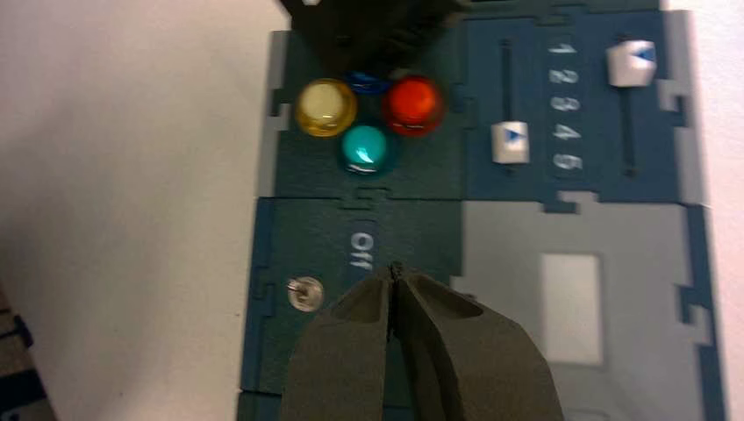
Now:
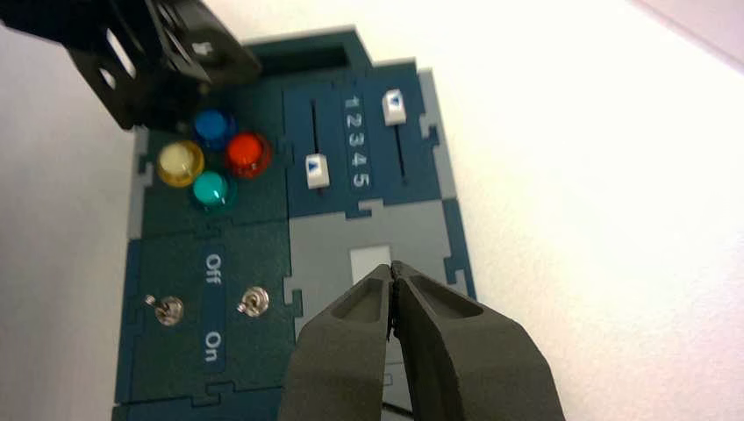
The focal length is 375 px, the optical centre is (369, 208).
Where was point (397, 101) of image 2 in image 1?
[642, 56]
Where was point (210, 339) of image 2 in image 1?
hidden
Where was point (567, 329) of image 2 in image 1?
out of view
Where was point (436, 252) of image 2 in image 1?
[666, 276]
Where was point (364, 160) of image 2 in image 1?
[575, 137]
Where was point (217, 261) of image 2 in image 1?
[367, 241]
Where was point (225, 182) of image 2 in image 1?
[383, 141]
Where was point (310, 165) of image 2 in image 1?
[509, 134]
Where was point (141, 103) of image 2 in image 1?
[347, 25]
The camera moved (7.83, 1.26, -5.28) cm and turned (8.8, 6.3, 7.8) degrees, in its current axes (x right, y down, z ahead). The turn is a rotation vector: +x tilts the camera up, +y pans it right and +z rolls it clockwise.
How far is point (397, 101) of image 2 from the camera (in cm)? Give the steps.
Match in image 1: (642, 56)
Lens distortion: small
Without the rotation = (642, 56) rotated by (-8.8, -6.3, -7.8) degrees = (555, 99)
Shift in x = 555 - 397 = 158 px
Pixels from centre = 555 - 369 = 186 px
Depth = (focal length × move right - pixels from centre × move ahead) / shift = (375 × 7.83 - 186 × (-5.28)) / 158 = (2936.25 - (-982.08)) / 158 = 3918.33 / 158 = 24.8 cm
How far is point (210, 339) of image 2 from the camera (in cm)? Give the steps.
Match in image 1: hidden, so can't triangulate
Depth by eye ≈ 22.0 cm
